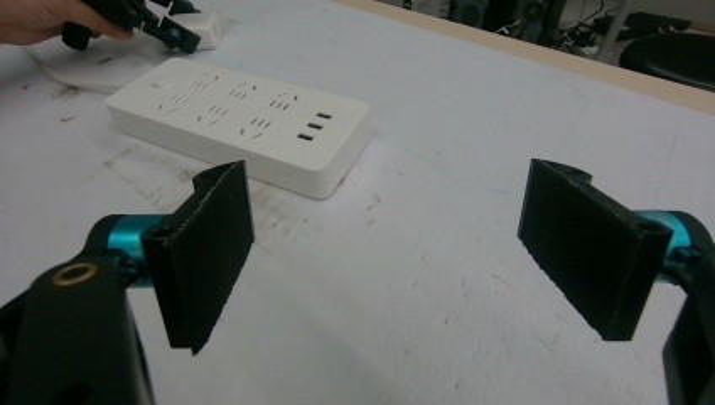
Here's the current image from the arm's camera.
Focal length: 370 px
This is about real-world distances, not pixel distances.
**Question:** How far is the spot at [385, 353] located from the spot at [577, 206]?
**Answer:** 13.1cm

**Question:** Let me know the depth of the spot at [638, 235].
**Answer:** 7.1cm

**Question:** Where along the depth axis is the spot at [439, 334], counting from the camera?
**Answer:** 19.2cm

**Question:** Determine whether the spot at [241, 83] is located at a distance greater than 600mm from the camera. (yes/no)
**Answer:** No

